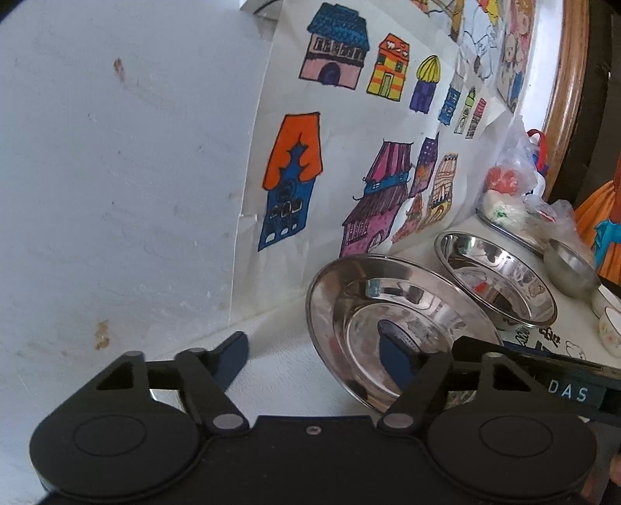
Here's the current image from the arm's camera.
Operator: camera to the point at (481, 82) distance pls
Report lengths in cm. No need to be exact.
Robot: Depth: 26 cm.
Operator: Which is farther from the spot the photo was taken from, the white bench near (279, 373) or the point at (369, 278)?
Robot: The point at (369, 278) is further.
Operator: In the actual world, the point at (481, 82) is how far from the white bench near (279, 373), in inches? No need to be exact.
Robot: approx 15 in
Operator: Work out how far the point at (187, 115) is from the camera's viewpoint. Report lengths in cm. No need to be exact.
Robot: The point at (187, 115) sits about 10 cm away.
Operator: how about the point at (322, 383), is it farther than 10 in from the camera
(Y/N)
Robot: N
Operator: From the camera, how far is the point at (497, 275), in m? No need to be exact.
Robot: Maybe 0.31 m.
